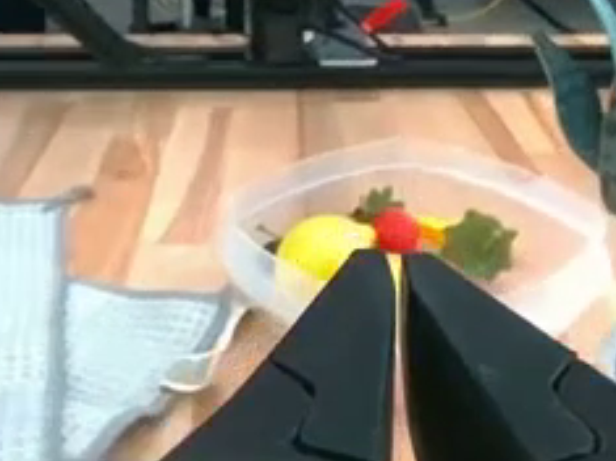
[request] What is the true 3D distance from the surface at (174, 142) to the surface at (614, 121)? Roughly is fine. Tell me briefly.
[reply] roughly 47 centimeters
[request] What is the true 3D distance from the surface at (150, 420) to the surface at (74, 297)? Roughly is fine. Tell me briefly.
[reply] roughly 11 centimeters
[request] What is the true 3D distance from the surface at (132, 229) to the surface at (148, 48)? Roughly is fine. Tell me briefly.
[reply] roughly 31 centimeters
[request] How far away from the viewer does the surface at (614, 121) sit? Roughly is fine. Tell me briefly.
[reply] Roughly 20 centimeters from the viewpoint.
